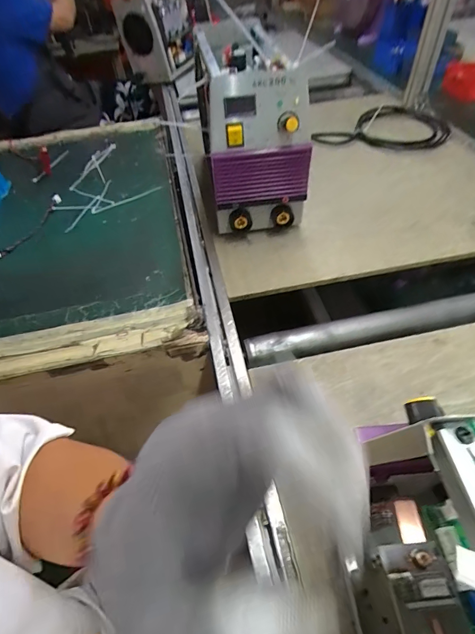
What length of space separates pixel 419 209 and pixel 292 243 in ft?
0.820

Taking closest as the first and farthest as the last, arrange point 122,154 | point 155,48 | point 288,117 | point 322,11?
point 288,117 → point 122,154 → point 155,48 → point 322,11

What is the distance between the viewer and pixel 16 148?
0.925 meters

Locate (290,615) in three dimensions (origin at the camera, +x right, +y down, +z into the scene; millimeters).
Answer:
(46, 261, 312)

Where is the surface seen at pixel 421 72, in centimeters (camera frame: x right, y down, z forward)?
(44.3, -58.9, 86.4)

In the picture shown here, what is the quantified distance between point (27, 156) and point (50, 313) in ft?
1.929

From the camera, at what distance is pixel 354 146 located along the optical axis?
0.837 m

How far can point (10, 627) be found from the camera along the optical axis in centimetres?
24.3

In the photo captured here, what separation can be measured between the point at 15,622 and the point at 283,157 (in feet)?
1.889

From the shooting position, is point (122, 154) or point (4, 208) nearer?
point (4, 208)

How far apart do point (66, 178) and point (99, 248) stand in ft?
0.942

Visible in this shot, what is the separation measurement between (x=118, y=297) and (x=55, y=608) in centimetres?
37.0

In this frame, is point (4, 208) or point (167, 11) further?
point (167, 11)

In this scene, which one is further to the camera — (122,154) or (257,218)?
(122,154)

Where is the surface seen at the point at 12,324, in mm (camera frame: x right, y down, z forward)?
(-332, 11, 523)

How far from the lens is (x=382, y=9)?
116.0cm

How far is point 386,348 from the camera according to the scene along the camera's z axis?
0.480 meters

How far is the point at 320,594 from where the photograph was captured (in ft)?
1.028

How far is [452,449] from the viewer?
15.7cm

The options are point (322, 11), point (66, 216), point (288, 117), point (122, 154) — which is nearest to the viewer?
point (288, 117)

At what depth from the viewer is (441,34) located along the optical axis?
817 millimetres

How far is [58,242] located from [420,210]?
67.2 cm

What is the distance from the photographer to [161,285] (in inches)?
21.76
